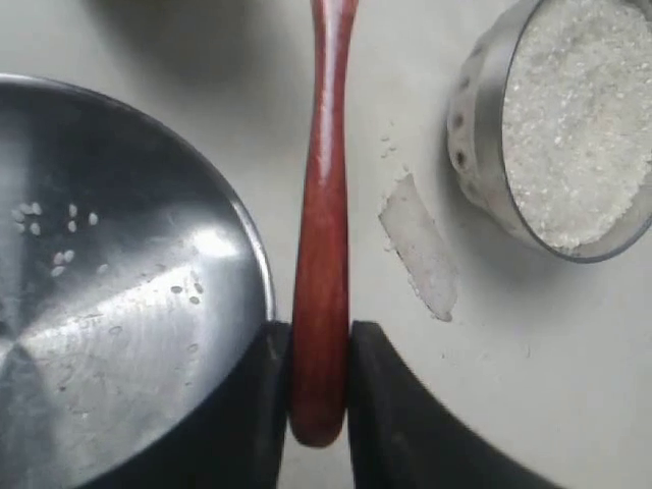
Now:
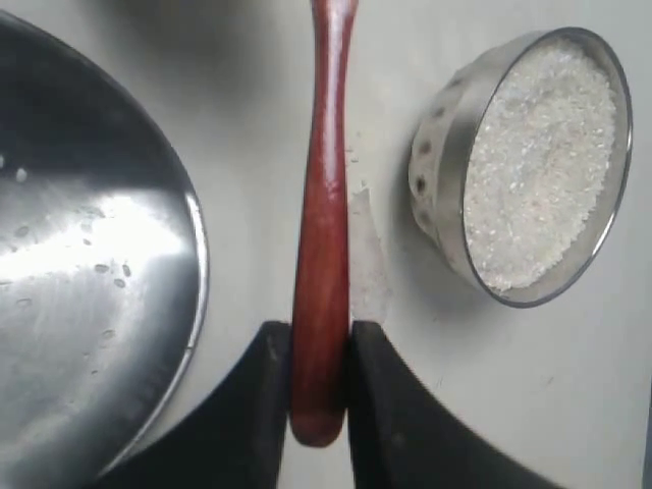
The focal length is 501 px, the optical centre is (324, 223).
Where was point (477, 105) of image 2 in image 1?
[500, 67]
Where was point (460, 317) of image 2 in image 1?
[536, 285]
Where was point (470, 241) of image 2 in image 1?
[521, 204]
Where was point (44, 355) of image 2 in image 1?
[141, 374]
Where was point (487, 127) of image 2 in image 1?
[516, 87]
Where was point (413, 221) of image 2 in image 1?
[463, 196]
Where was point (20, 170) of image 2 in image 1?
[92, 215]
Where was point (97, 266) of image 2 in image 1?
[172, 288]
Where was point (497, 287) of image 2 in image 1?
[565, 246]
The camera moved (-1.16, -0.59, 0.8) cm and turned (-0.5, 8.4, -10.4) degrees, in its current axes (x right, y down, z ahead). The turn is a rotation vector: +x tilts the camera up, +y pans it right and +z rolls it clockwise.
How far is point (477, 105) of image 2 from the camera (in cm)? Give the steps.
Same point in image 1: (500, 67)
Lens distortion: small
Without the rotation = (500, 67) rotated by (0.5, -8.4, 10.4) degrees = (446, 95)
Shift in x = 446 − 477 = -31 px
Pixels from centre = 446 − 324 = 122 px
Depth = (focal length × move right − pixels from centre × move ahead) ÷ shift = (501 × (-1.16) − 122 × 0.8) ÷ (-31) = (-581.16 − 97.6) ÷ (-31) = -678.76 ÷ (-31) = 21.9 cm
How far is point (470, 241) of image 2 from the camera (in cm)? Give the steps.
Same point in image 1: (521, 204)
Lens distortion: small
Without the rotation = (521, 204) rotated by (0.5, -8.4, 10.4) degrees = (441, 228)
Shift in x = 441 − 470 = -29 px
Pixels from centre = 441 − 324 = 117 px
Depth = (focal length × move right − pixels from centre × move ahead) ÷ shift = (501 × (-1.16) − 117 × 0.8) ÷ (-29) = (-581.16 − 93.6) ÷ (-29) = -674.76 ÷ (-29) = 23.3 cm
